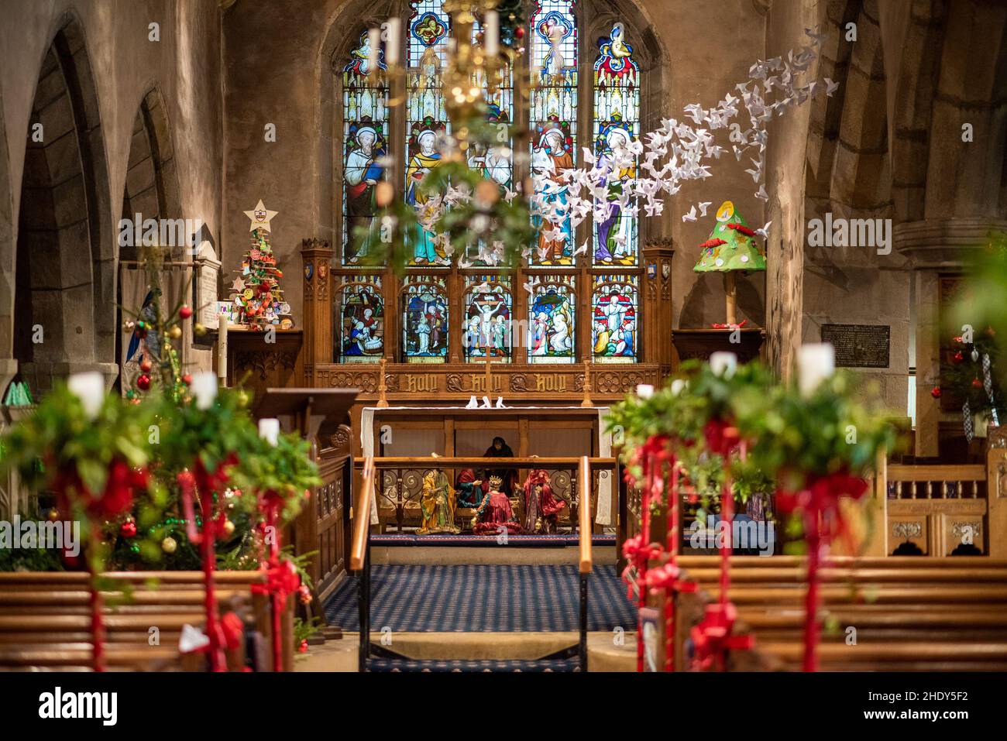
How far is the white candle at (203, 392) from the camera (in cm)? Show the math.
Endpoints: (204, 371), (204, 409)
Physical size ≈ 11.6 cm
Size in the image = 409 - 371 = 38 px
Focal length ≈ 1190 px
Depth = focal length · physical size / size in the image = 1190 · 11.6 / 38 = 363.3 cm
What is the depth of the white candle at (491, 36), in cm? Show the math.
Endpoints: (491, 10), (491, 57)
Physical size ≈ 17.8 cm
Size in the image = 57 - 10 = 47 px
Depth = focal length · physical size / size in the image = 1190 · 17.8 / 47 = 450.7 cm
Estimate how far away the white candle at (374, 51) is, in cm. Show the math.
Endpoints: (374, 27), (373, 73)
Physical size ≈ 19.0 cm
Size in the image = √((374 - 373)² + (73 - 27)²) = 46 px
Depth = focal length · physical size / size in the image = 1190 · 19.0 / 46 = 491.5 cm
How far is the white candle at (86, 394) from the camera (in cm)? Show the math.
Endpoints: (92, 371), (92, 418)
Physical size ≈ 12.4 cm
Size in the image = 418 - 371 = 47 px
Depth = focal length · physical size / size in the image = 1190 · 12.4 / 47 = 314.0 cm
